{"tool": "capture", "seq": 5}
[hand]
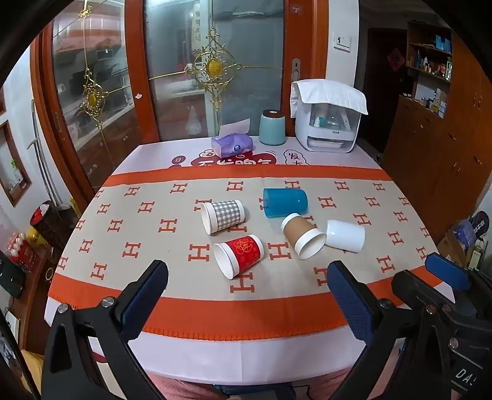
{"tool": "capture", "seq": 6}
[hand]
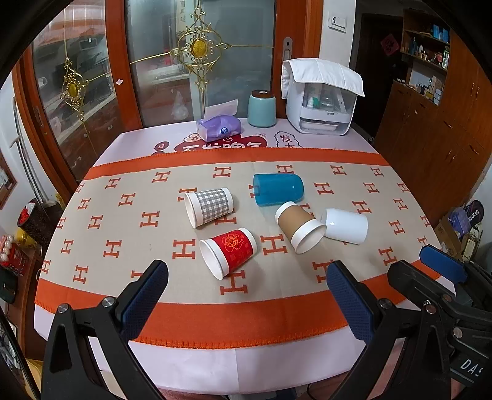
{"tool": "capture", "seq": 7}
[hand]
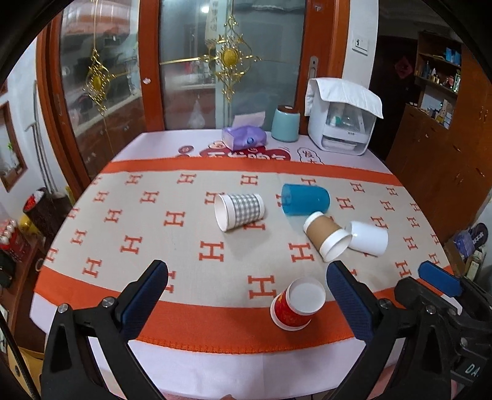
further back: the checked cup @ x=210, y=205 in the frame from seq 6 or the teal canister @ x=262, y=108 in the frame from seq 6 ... the teal canister
